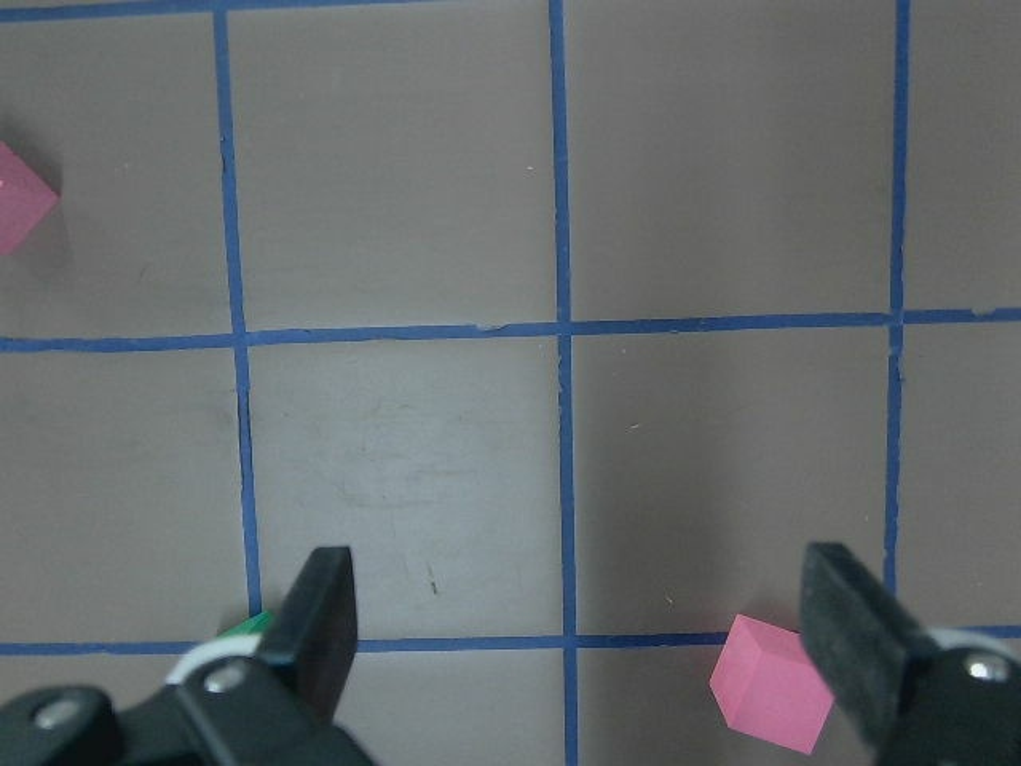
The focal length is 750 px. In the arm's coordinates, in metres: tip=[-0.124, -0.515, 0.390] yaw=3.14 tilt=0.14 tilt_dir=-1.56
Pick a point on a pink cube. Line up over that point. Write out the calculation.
Pink cube: at (774, 698)
Going straight down, the gripper lands at: (552, 395)
Gap right in the picture: about 0.145 m
Gap up in the picture: about -0.202 m
Picture right, in the arm's axes = (cos(yaw), sin(yaw)) = (cos(3.14), sin(3.14)) = (-1.000, 0.002)
Picture up, in the arm's axes = (-sin(yaw), cos(yaw)) = (-0.002, -1.000)
Move = gap right * picture right + gap up * picture up = 0.145 * (-1.000, 0.002) + (-0.202) * (-0.002, -1.000) = (-0.145, 0.202) m
Target = tip + move = (-0.124, -0.515) + (-0.145, 0.202) = (-0.269, -0.313) m
Distance to move = sqrt((-0.145)^2 + 0.202^2) = 0.249 m
Lined up to begin with (within 0.02 m)? 0.249 >= 0.02, so no
